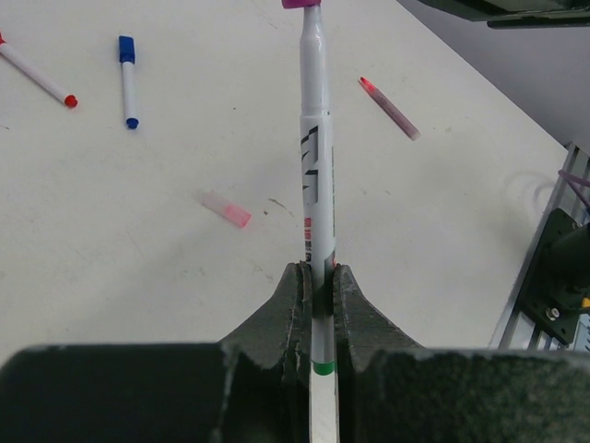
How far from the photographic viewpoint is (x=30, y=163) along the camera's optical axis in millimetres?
306

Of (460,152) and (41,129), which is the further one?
(460,152)

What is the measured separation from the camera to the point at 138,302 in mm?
281

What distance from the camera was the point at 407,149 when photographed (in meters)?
0.471

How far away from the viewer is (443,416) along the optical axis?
0.035 metres

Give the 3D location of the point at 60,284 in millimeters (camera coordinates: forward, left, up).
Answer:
(271, 151, -41)

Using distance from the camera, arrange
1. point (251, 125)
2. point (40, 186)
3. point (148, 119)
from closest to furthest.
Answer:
point (40, 186), point (148, 119), point (251, 125)

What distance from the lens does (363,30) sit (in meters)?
0.574

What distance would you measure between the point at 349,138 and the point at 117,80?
23.3 centimetres

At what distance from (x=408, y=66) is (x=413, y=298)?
364 mm

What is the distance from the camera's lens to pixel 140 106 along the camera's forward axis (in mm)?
367

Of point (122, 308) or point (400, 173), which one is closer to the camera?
point (122, 308)

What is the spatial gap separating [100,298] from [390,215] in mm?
266

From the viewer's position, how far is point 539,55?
24.29 inches

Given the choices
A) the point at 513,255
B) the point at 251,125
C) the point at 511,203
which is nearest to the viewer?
the point at 251,125

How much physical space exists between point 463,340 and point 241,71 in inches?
13.89

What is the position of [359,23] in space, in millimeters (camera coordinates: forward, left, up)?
(580, -94, 289)

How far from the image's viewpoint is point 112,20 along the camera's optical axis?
1.340ft

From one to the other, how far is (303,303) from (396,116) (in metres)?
0.418

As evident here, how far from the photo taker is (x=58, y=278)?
0.894 ft

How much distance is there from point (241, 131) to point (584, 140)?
1.973 feet

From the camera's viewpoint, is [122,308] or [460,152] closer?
[122,308]

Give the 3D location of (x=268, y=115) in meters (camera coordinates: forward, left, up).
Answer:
(0.417, 0.026, 0.108)
